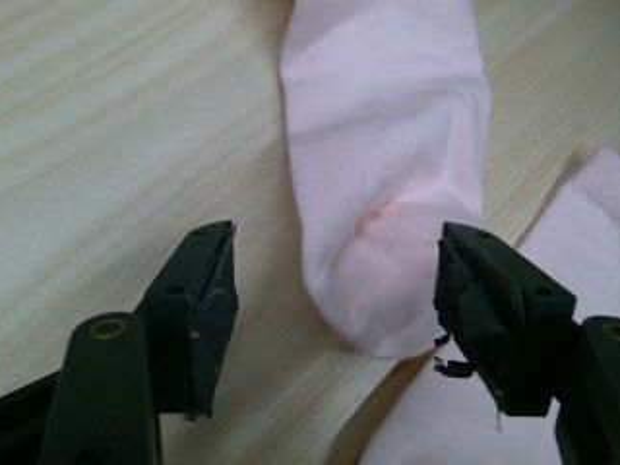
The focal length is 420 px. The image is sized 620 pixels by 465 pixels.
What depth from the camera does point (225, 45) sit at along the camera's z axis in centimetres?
14.3

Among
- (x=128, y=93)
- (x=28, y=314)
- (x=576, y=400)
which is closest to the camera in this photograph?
(x=576, y=400)

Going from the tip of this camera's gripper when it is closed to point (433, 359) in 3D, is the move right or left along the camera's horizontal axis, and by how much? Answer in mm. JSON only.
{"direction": "right", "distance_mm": 32}

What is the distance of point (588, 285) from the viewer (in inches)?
5.97

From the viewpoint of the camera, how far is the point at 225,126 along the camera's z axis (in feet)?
0.446

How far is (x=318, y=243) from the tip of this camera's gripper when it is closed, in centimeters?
0.7

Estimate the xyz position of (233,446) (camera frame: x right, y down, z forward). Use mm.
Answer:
(-21, 59, 115)

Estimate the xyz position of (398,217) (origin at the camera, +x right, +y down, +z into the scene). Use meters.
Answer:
(0.026, -0.004, 0.127)

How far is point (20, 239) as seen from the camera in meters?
0.114

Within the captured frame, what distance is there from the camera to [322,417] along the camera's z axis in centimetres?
12.3

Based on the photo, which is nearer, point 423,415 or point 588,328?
point 588,328

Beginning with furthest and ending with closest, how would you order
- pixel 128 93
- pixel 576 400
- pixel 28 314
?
pixel 128 93 → pixel 28 314 → pixel 576 400

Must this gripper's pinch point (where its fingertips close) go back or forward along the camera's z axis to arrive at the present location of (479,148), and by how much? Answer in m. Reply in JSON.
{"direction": "forward", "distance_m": 0.029}

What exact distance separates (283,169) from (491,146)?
0.081 meters

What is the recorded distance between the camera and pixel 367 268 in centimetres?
11.9

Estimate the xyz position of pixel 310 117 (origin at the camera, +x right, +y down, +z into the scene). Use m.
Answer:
(0.000, -0.037, 0.135)

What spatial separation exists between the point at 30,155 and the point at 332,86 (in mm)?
93

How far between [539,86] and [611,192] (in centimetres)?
5.1

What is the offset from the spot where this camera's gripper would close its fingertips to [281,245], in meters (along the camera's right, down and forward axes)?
(-0.016, -0.004, 0.018)

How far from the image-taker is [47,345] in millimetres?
110

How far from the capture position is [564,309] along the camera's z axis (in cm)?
6.8

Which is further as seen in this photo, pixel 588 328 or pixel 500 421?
pixel 500 421

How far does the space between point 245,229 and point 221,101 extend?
0.144 feet

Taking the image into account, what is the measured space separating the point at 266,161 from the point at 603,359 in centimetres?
10.3

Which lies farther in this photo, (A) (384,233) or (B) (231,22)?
(B) (231,22)

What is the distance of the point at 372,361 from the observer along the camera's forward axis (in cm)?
13.0

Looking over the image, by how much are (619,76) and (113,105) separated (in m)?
0.205
